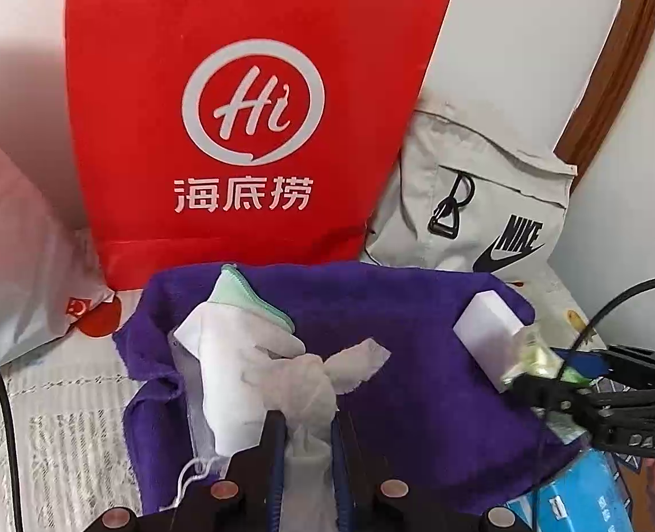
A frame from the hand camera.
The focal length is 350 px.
- distance from camera to the point at (299, 290): 28 cm
- measured depth of the limp grey cloth located at (312, 392): 12 cm
- which farther the point at (324, 514) or the point at (95, 276): The point at (95, 276)
- sensor-to-point at (234, 362) distance: 18 cm
- estimated 3D distance, the limp grey cloth located at (312, 392) to the point at (234, 362): 8 cm
- the point at (508, 369) depth: 20 cm
- front-most of the point at (153, 78), the point at (340, 363): The point at (340, 363)
- the point at (340, 363)–the point at (95, 276) distance: 23 cm
